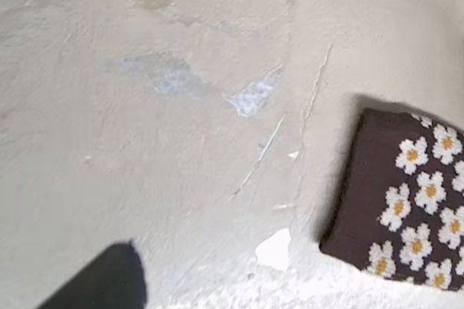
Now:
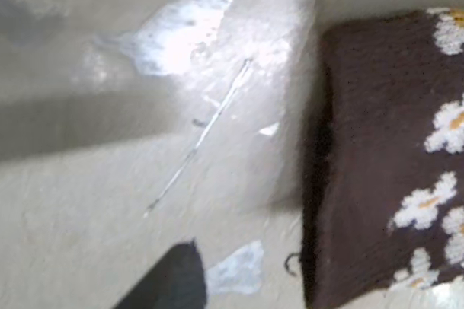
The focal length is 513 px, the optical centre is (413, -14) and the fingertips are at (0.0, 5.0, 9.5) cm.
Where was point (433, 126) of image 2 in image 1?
[400, 153]
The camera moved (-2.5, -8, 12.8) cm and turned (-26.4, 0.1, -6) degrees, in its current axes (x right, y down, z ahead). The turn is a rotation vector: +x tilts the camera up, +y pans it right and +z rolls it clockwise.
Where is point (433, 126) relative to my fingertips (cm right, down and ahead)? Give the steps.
In image 1: (400, 153)
Lens distortion: small
With the camera's turn undone = (400, 153) rotated by (26.4, -0.1, 6) degrees = (395, -91)
Disparity in y = -91 − 126 = -217 px
Pixels from centre = -91 − (-14) = -77 px
Depth = (focal length × move down − pixels from centre × move ahead) ÷ disparity = (513 × (-8) − (-77) × 12.8) ÷ (-217) = (-4104 − (-985.6)) ÷ (-217) = -3118.4 ÷ (-217) = 14.4 cm
Right of the camera ≈ 0.6 cm
Down from the camera ≈ 3.7 cm
From the fingertips = (right, down, depth) − fingertips = (0.6, 3.7, 14.4) − (0.0, 5.0, 9.5) = (0.6, -1.3, 4.9) cm
Would the fingertips close on that exact spot? no
